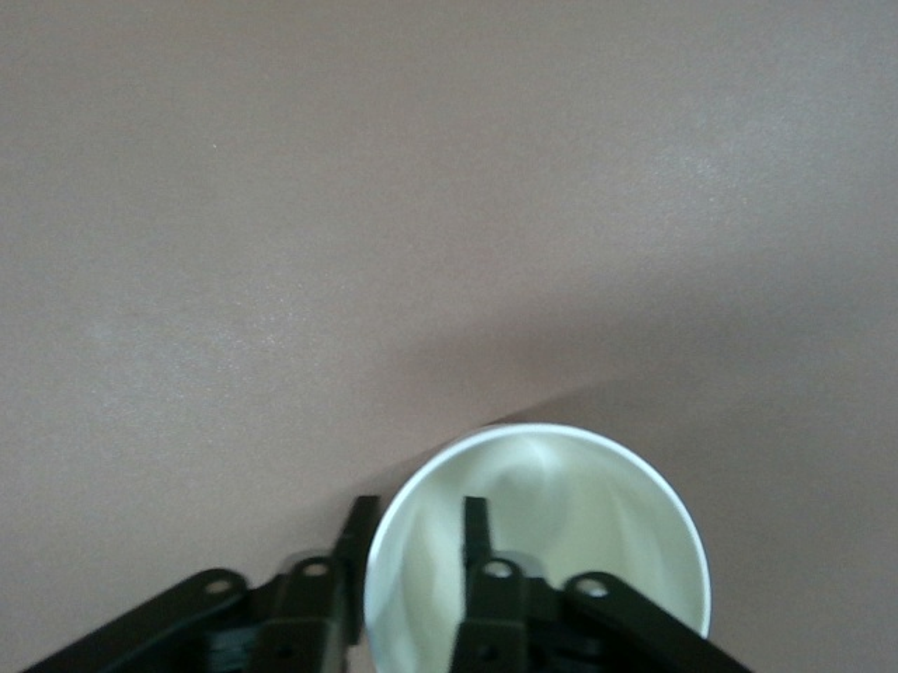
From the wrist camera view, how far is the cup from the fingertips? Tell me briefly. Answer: Distance from the fingertips to the cup: 56 millimeters.
